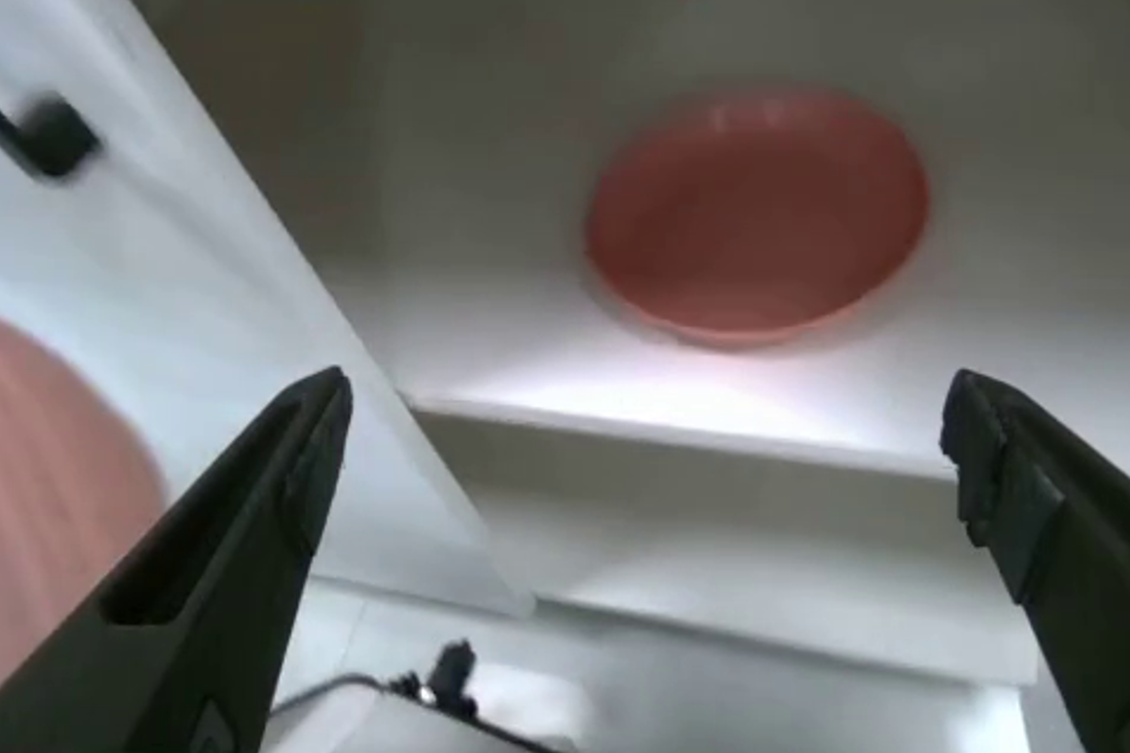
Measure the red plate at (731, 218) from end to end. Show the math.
Physical span ≈ 15.7 cm
Endpoints: (587, 224), (928, 211)
Span in pixels = √((928 − 587)² + (224 − 211)²) = 341 px
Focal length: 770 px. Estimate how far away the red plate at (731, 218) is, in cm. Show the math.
Distance = focal length × physical span / span in pixels = 770 × 15.7 / 341 = 35.5 cm
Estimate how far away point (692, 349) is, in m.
0.35
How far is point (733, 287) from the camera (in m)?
0.35
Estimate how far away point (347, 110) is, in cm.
49.2
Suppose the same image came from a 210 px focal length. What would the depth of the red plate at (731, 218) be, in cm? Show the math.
Distance = focal length × physical span / span in pixels = 210 × 15.7 / 341 = 9.7 cm
